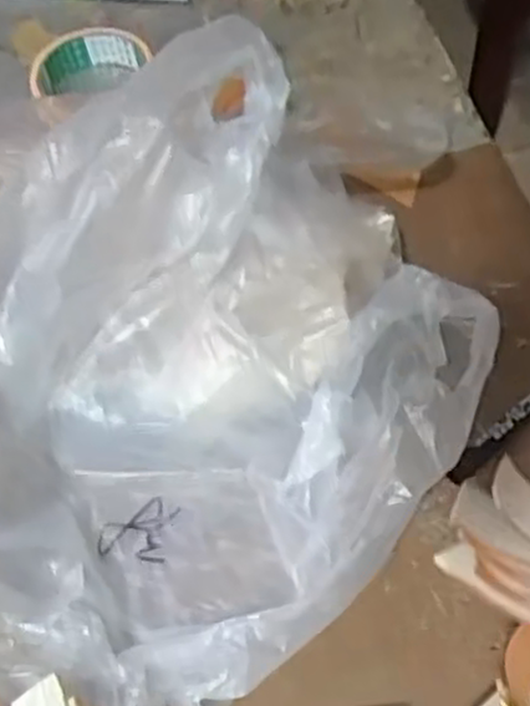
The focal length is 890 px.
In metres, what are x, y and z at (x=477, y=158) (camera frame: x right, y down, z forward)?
(0.156, -0.137, 0.674)

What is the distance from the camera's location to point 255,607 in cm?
48.2

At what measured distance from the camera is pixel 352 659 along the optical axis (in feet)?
1.577

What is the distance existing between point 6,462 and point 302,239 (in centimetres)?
21.2

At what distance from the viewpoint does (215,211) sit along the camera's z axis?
1.756ft

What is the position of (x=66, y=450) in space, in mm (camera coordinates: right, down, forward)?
(-118, 60, 539)

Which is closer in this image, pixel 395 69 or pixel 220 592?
pixel 220 592

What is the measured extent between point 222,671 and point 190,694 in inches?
0.78

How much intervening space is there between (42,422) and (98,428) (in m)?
0.032

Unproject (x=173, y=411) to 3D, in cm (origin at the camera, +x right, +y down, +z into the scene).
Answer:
(-5.3, 3.6, 52.9)

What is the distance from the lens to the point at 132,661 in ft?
1.454

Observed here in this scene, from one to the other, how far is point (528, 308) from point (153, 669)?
344 millimetres

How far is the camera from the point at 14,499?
1.676ft

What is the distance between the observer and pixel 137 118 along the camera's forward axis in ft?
1.627

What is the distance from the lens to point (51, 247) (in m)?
0.509

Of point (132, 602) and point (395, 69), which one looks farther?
point (395, 69)

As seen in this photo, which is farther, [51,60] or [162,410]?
[51,60]

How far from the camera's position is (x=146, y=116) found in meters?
0.498

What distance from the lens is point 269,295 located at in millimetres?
533

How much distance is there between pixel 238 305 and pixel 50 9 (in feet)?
1.255

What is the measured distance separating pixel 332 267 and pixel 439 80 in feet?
0.919
